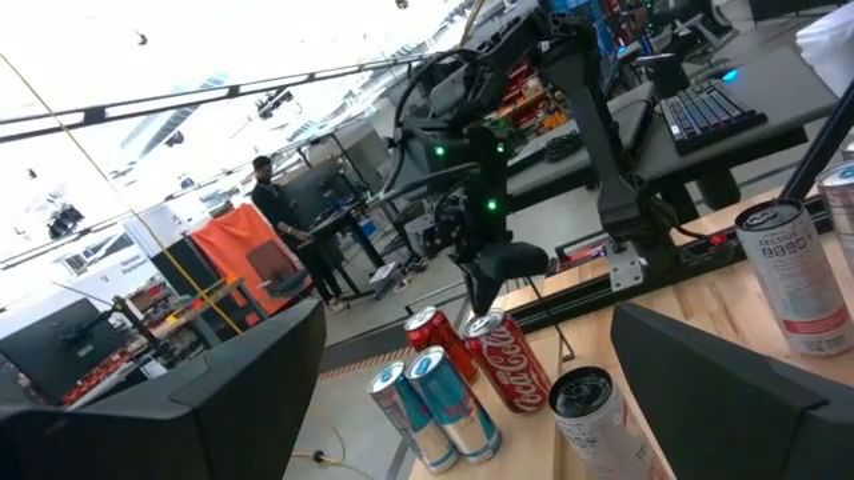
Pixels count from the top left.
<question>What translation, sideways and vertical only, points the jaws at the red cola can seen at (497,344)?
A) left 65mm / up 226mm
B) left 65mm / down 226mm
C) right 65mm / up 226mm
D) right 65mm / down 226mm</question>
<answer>D)</answer>
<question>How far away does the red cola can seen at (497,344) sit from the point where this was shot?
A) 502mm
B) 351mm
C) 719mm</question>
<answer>A)</answer>
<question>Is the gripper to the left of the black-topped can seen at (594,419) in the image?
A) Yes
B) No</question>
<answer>A)</answer>
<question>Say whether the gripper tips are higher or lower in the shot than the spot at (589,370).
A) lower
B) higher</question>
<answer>B)</answer>
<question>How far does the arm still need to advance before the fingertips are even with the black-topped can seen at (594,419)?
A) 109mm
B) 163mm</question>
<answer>B)</answer>
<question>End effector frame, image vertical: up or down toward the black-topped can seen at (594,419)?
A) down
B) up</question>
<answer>A)</answer>
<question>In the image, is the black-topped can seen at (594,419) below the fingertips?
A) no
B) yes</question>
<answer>B)</answer>
